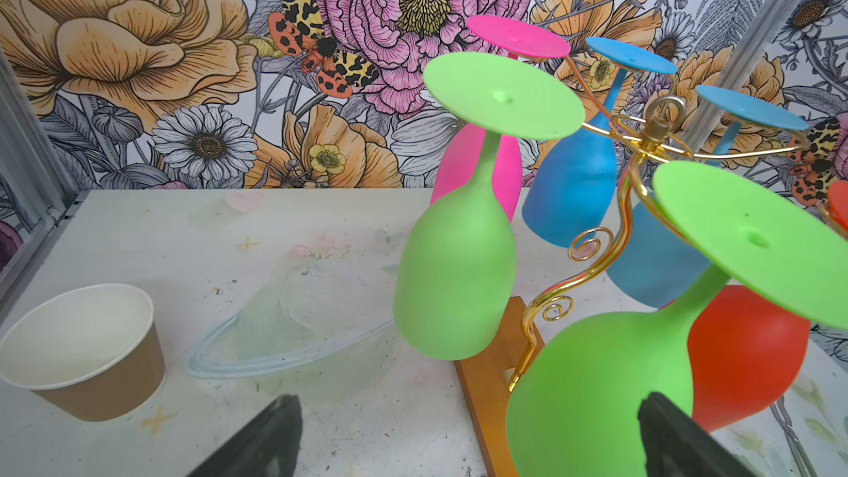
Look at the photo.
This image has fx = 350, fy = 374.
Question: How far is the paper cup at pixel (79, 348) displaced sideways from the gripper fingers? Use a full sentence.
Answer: The off-center distance of the paper cup at pixel (79, 348) from the gripper centerline is 342 millimeters left.

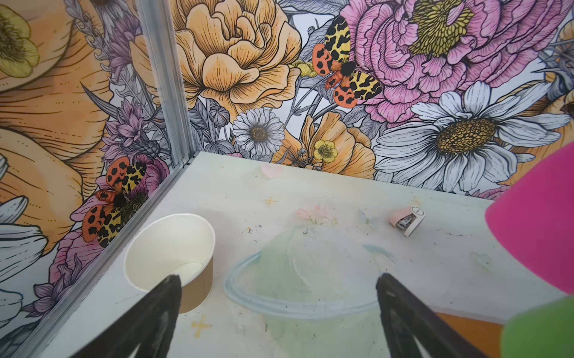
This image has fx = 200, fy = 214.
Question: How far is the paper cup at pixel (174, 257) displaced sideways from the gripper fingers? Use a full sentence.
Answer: The off-center distance of the paper cup at pixel (174, 257) from the gripper centerline is 135 millimeters left.

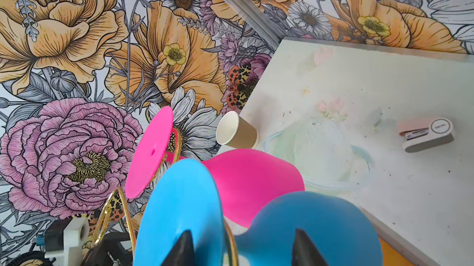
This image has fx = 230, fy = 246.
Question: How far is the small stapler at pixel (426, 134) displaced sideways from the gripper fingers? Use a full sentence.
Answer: The off-center distance of the small stapler at pixel (426, 134) from the gripper centerline is 266 millimeters right.

